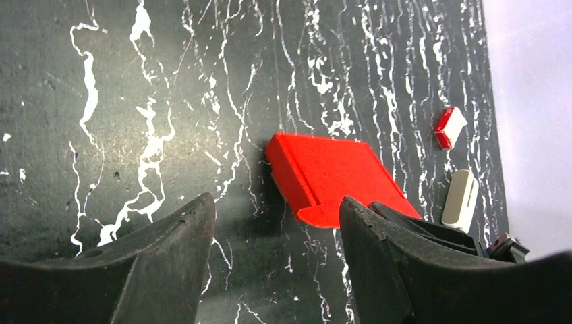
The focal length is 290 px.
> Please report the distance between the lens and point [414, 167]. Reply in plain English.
Roughly 16.9 inches.
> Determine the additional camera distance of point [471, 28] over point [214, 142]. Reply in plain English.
Around 13.8 inches, I think.
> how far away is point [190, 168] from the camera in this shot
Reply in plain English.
9.3 inches from the camera.
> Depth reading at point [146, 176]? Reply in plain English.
I'd estimate 8.5 inches.
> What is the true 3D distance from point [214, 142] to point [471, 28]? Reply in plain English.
approx 24.9 inches
